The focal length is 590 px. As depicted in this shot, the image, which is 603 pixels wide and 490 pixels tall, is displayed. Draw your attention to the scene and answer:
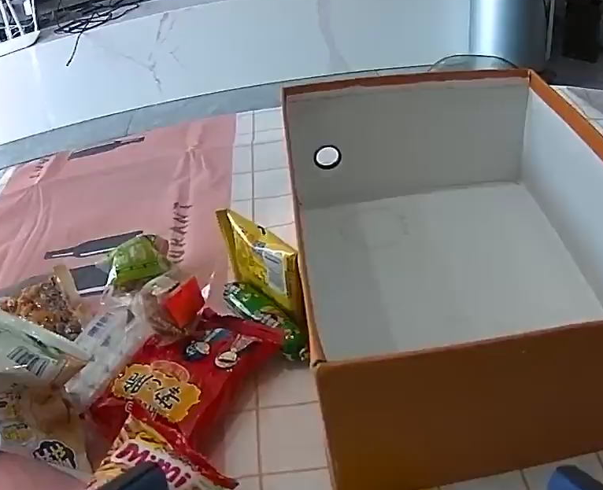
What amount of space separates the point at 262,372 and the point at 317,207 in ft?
0.607

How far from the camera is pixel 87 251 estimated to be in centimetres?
51.8

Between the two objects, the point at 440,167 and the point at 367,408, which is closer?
the point at 367,408

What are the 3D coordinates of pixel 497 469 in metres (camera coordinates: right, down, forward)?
(0.106, 0.121, 0.292)

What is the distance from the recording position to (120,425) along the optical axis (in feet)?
1.110

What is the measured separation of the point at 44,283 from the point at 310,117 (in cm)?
25.2

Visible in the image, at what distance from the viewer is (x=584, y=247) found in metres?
0.406

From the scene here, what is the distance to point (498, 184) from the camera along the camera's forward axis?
20.36 inches

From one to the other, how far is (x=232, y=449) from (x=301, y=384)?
2.46 inches

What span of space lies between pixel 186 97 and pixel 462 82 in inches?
58.92

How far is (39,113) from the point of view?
1.773 m

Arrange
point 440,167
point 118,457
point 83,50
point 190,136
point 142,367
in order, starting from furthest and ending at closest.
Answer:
point 83,50
point 190,136
point 440,167
point 142,367
point 118,457

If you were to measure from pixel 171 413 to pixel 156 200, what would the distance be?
28.5 centimetres

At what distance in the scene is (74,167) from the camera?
25.89 inches

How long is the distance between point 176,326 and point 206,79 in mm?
1576

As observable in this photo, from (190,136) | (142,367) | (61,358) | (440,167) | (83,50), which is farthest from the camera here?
(83,50)

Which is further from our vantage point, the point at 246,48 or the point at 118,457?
the point at 246,48

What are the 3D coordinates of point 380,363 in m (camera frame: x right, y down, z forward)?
(0.031, 0.047, 0.230)

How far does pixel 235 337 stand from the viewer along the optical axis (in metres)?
0.371

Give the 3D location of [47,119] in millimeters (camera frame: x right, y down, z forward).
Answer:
(-834, -429, 1791)

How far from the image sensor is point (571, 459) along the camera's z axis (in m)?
0.294

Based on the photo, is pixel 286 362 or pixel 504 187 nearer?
pixel 286 362

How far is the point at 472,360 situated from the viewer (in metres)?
0.233
